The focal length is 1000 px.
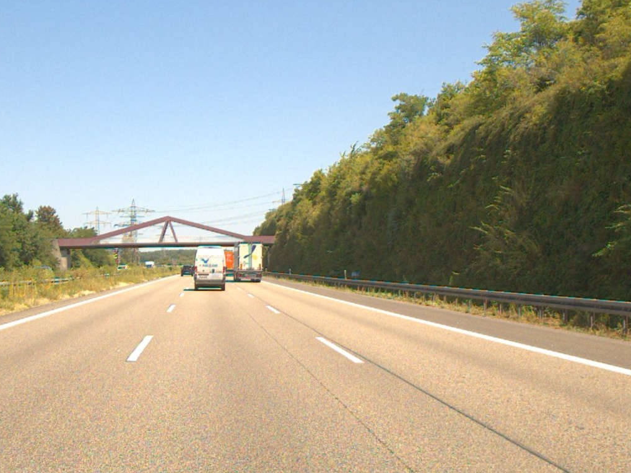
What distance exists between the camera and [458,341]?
21.4 meters

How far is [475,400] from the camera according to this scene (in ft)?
38.5

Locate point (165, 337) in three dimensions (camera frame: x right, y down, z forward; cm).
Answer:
(-328, 209, 2157)

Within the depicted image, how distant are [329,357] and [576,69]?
24.6 m

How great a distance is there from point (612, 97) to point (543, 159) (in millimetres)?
6003

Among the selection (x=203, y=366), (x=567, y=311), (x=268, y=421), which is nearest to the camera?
(x=268, y=421)

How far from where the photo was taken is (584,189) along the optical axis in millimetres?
36407

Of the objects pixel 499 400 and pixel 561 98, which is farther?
pixel 561 98

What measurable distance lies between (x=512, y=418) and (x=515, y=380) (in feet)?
11.6

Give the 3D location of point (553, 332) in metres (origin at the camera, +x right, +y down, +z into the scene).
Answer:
(5.69, 2.20, 24.61)

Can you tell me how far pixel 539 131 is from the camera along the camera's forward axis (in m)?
41.7

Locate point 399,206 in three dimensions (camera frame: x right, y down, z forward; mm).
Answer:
(5720, -1963, 69950)

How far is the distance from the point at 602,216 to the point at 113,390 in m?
25.0

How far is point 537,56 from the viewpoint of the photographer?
4663 cm

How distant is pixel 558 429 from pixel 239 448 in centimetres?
326

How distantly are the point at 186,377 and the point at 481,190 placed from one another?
3715 cm

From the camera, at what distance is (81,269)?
61.7 meters

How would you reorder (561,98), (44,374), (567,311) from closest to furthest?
(44,374) → (567,311) → (561,98)

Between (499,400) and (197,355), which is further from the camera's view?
(197,355)

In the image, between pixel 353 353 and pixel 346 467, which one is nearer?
pixel 346 467

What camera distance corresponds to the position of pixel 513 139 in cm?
4537

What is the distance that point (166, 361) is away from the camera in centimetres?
1591

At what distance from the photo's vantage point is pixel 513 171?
45568 mm
